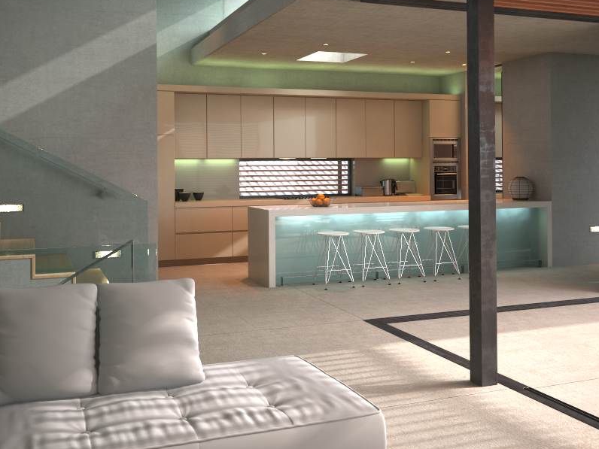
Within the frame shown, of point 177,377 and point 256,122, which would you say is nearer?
point 177,377

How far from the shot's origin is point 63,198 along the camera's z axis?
18.4 feet

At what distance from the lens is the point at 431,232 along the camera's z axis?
8.42m

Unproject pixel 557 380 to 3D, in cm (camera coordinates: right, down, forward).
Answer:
(171, 102, 459)

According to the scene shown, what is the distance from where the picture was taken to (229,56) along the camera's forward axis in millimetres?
9130

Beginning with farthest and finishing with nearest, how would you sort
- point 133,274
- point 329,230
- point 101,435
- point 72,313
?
point 329,230
point 133,274
point 72,313
point 101,435

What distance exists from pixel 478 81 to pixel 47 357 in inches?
117

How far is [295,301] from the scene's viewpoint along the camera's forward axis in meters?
7.04

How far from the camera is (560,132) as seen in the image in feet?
30.3

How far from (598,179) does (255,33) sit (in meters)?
5.38

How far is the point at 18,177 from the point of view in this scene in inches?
214

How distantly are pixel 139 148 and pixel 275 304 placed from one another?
2.21 m

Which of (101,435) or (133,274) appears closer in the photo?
(101,435)

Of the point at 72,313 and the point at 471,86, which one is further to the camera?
the point at 471,86

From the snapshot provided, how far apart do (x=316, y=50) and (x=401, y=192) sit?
11.3 ft

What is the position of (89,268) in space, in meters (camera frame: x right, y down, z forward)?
(-1.16, 0.25, 3.68)

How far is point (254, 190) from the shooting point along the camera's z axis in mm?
10587

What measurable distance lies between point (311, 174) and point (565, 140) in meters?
3.87

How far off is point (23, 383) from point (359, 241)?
5834 mm

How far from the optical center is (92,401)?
118 inches

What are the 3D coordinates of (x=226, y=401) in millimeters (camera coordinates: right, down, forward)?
(-313, 755, 2929)

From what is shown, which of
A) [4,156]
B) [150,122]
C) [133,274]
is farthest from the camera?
[150,122]

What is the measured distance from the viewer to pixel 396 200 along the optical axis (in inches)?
421
